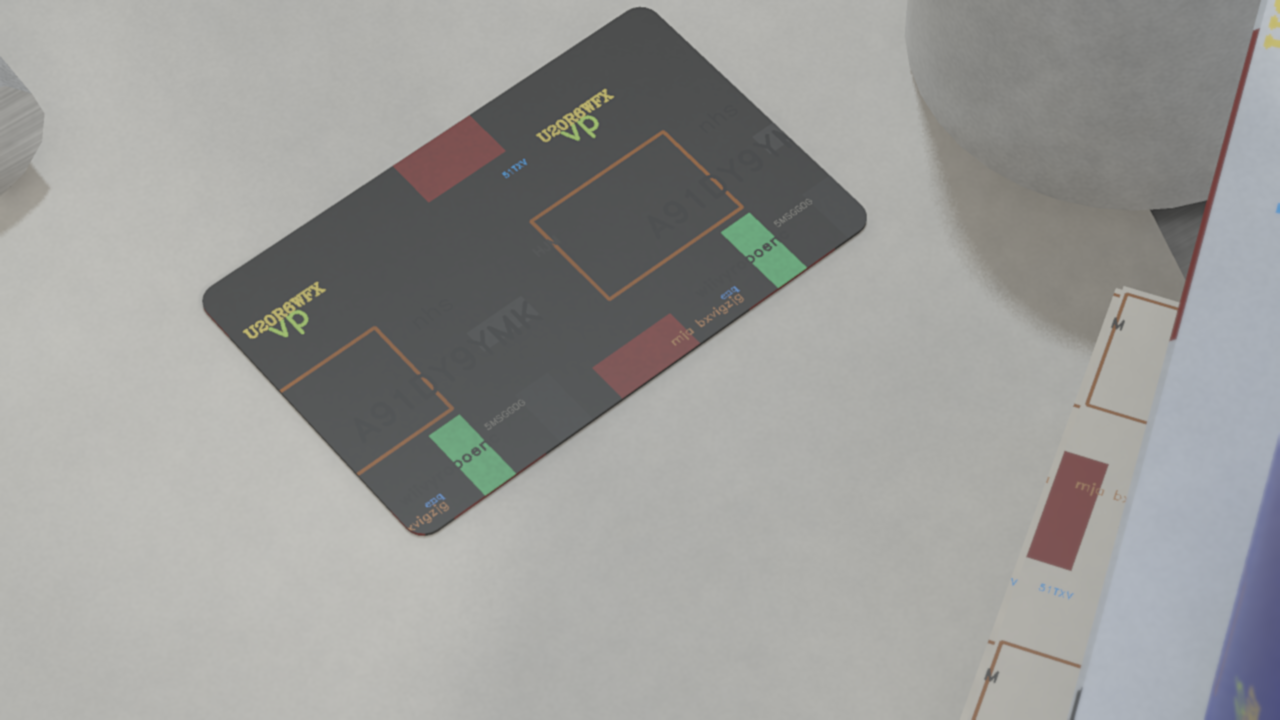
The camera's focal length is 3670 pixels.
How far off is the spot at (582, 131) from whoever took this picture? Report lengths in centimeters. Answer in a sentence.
The spot at (582, 131) has a depth from the camera of 55.4 cm.
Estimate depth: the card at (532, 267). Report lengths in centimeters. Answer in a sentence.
From the lens, the card at (532, 267) is about 54.1 cm away.
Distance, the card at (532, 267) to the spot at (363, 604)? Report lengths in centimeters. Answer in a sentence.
The real-world distance between the card at (532, 267) and the spot at (363, 604) is approximately 6.1 cm.
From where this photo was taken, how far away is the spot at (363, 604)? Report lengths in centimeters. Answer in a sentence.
From the viewpoint of this photo, the spot at (363, 604) is 51.1 cm away.
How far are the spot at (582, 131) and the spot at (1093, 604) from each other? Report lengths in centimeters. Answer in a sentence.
The 3D distance between the spot at (582, 131) and the spot at (1093, 604) comes to 12.4 cm.
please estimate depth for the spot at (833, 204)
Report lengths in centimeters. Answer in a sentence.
The distance between the camera and the spot at (833, 204) comes out to 54.6 cm.
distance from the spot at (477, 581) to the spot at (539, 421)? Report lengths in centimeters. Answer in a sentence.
The distance from the spot at (477, 581) to the spot at (539, 421) is 2.7 cm.
